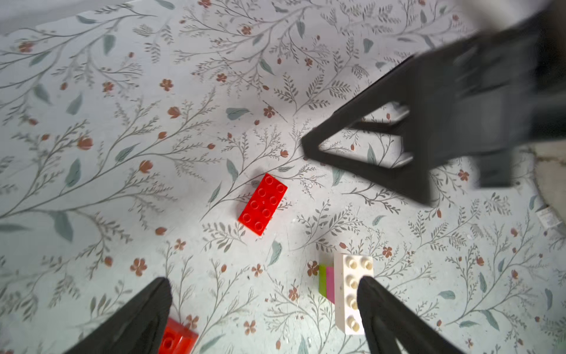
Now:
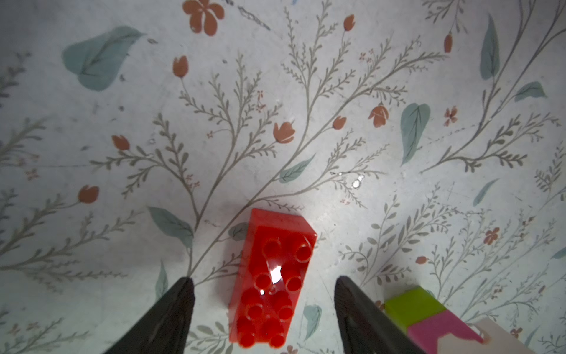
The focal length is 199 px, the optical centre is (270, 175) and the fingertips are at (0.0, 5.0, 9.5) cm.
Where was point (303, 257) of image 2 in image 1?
[281, 196]
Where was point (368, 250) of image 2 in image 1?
[312, 223]
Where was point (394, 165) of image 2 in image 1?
[328, 185]
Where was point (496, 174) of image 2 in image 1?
[383, 212]
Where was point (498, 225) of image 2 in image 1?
[391, 246]
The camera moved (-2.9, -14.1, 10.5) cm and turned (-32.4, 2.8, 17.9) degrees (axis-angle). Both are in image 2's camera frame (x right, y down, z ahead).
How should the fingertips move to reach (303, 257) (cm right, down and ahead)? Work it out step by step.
Match in image 1: (281, 196)
Lens distortion: small
Without the rotation = (281, 196) rotated by (32.4, -2.8, -17.9) degrees = (259, 75)
Parallax in y = 75 - 257 = -182 px
Pixels from centre = 75 - 175 = -100 px
Depth = (focal length * move down - pixels from centre * move ahead) / parallax = (199 * (-14.1) - (-100) * 10.5) / (-182) = (-2805.9 - (-1050)) / (-182) = -1755.9 / (-182) = 9.6 cm
Right of the camera ≈ 1.6 cm
Down from the camera ≈ 3.7 cm
Offset = (right, down, depth) - fingertips = (1.6, 3.7, 9.6) - (0.0, 5.0, 9.5) = (1.6, -1.3, 0.1) cm
Is that point where the fingertips would close? maybe
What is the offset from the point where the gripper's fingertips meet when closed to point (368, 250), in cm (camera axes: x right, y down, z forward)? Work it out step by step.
Match in image 1: (312, 223)
Lens distortion: small
Without the rotation = (312, 223) rotated by (32.4, -2.8, -17.9) degrees = (298, 94)
Parallax in y = 94 - 250 = -156 px
Pixels from centre = 94 - 175 = -81 px
Depth = (focal length * move down - pixels from centre * move ahead) / parallax = (199 * (-14.1) - (-81) * 10.5) / (-156) = (-2805.9 - (-850.5)) / (-156) = -1955.4 / (-156) = 12.5 cm
Right of the camera ≈ 6.2 cm
Down from the camera ≈ 4.5 cm
Offset = (right, down, depth) - fingertips = (6.2, 4.5, 12.5) - (0.0, 5.0, 9.5) = (6.2, -0.5, 3.0) cm
Is that point where the fingertips would close? no
